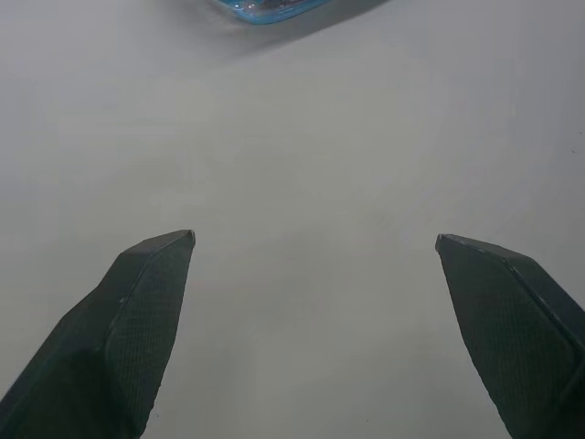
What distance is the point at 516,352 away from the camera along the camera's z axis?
67 millimetres

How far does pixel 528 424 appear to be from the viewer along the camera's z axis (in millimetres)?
63

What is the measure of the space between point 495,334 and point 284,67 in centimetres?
15.8

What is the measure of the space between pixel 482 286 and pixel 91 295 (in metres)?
0.079

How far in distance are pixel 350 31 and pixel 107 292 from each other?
0.581 ft

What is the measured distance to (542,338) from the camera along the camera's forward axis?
0.201 feet

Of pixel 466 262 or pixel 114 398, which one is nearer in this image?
pixel 114 398

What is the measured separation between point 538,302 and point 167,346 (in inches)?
2.89

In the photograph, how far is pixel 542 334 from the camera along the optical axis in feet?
0.202

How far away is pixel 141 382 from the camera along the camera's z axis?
0.066 metres

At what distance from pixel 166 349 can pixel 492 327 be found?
69mm

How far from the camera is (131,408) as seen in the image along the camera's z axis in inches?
2.44

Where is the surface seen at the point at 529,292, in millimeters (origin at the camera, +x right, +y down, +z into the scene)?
(44, 13, 66)

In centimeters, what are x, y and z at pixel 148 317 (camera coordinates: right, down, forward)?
(-2.8, 1.9, 7.0)

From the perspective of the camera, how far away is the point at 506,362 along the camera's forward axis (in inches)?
2.71

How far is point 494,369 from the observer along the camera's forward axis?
0.236 feet

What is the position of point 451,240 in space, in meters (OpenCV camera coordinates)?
(0.041, 0.005, 0.092)

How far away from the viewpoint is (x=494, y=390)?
0.234ft
